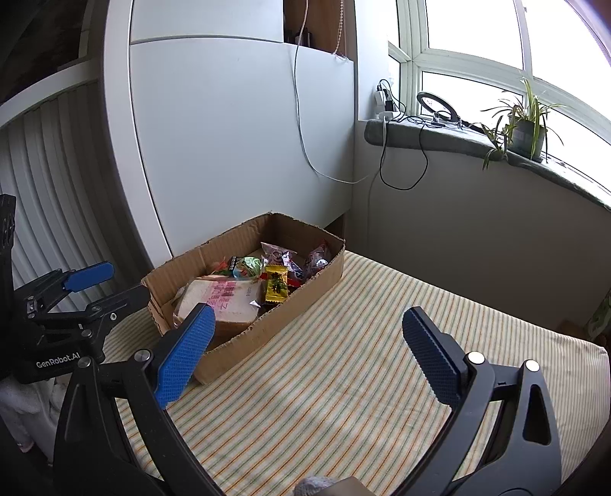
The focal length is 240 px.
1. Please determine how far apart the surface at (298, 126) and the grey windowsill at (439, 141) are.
~39.1 centimeters
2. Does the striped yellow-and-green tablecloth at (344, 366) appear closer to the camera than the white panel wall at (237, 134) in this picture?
yes
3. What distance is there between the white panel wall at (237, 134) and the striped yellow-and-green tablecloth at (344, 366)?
~39.6 centimeters
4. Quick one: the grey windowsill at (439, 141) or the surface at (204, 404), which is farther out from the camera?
the grey windowsill at (439, 141)
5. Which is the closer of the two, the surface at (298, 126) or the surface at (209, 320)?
the surface at (209, 320)
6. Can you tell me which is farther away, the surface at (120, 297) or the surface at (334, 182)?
the surface at (334, 182)
